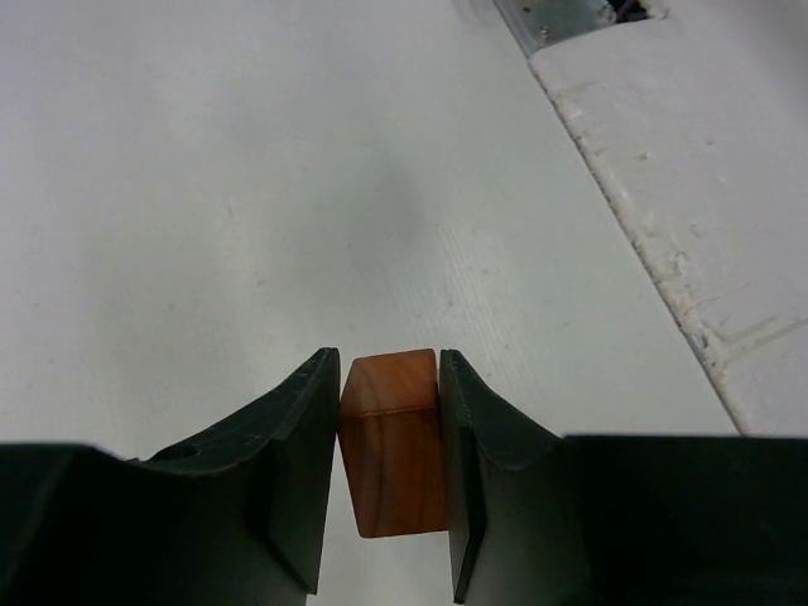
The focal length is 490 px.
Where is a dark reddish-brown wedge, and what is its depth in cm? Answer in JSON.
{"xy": [393, 436], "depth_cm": 14.6}
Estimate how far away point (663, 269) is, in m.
0.374
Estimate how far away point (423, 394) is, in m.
0.148
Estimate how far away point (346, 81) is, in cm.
41.2
